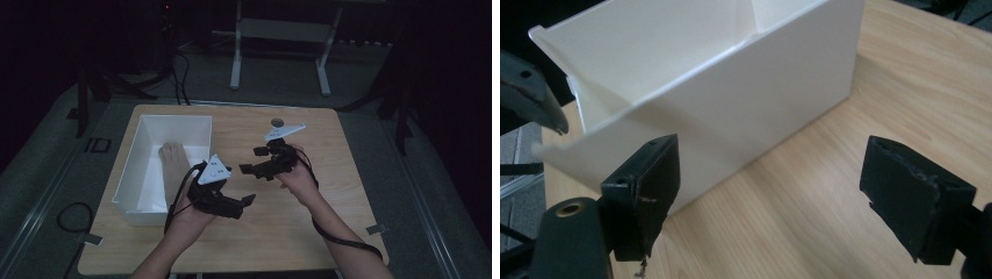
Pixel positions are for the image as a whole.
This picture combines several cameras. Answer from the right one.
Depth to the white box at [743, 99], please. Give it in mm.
221 mm, roughly.
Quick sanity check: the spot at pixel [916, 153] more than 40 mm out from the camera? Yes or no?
yes
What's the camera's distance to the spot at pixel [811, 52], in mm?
About 227 mm.
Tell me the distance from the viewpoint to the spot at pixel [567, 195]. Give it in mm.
314 mm from the camera.
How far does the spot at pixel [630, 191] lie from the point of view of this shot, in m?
Around 0.063 m.
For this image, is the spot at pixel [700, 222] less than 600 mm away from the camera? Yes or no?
yes
